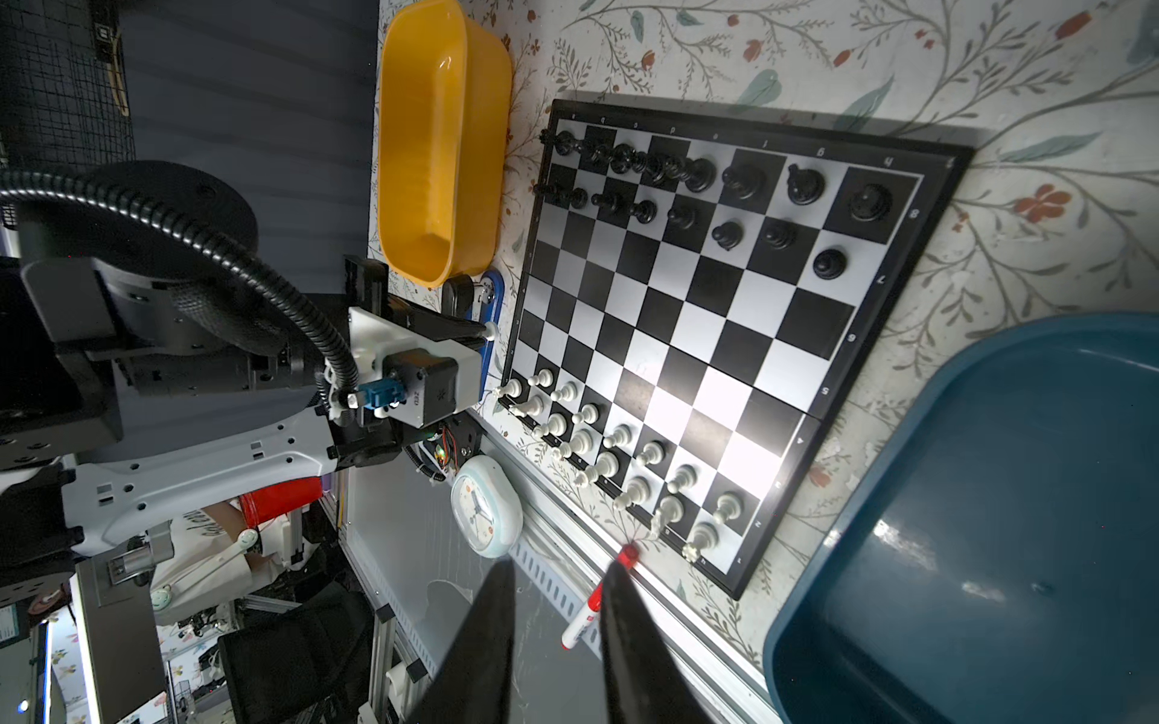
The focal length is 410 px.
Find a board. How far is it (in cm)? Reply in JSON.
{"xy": [710, 345], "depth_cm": 28.1}
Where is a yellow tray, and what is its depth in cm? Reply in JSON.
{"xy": [444, 79], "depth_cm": 46.9}
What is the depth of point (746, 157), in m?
0.250
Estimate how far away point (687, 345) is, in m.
0.292
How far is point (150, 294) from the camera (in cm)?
16.0
